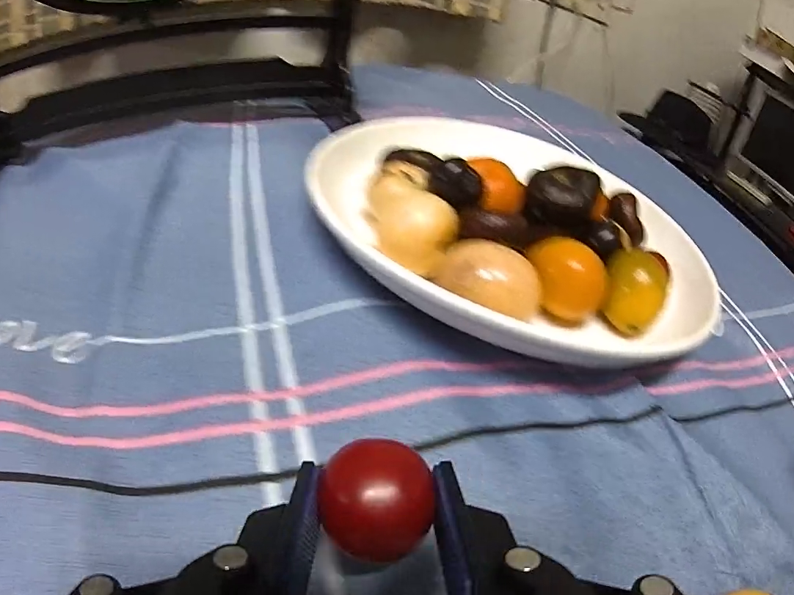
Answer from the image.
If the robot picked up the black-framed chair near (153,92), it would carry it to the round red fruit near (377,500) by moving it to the right in the frame.
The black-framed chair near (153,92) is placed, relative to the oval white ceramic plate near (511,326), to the left in this shot.
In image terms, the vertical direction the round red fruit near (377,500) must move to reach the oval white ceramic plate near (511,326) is up.
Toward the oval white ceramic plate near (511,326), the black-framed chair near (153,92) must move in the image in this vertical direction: down.
